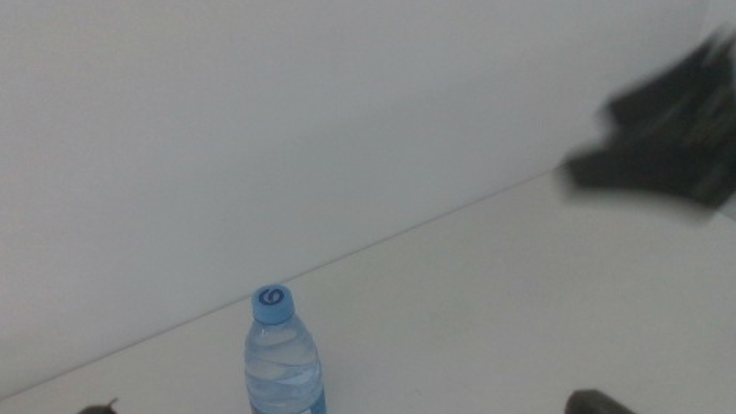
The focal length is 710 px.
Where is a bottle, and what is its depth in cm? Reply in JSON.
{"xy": [285, 368], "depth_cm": 55.8}
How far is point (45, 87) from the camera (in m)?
0.56
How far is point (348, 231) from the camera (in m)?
0.82
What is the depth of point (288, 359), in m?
0.56
